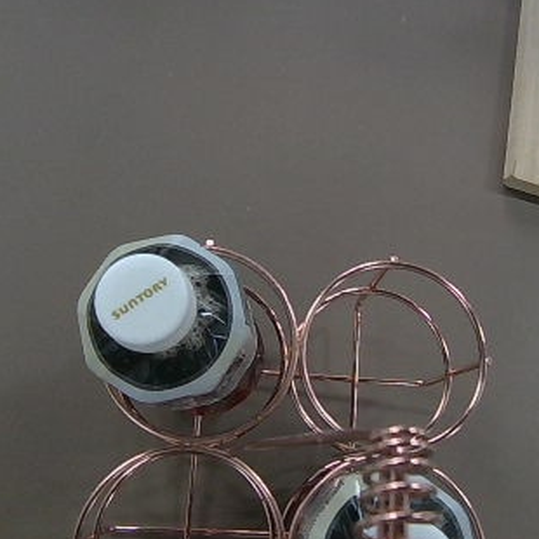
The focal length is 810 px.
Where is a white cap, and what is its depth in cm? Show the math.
Pixel: (146, 305)
Endpoints: (109, 267), (182, 339)
Span in pixels = √((182 - 109)² + (339 - 267)²) = 103 px
True span ≈ 3.7 cm
Depth = focal length × true span / span in pixels = 810 × 3.7 / 103 = 29.1 cm
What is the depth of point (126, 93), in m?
0.52
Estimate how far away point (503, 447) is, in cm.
50.3
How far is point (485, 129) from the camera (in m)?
0.57
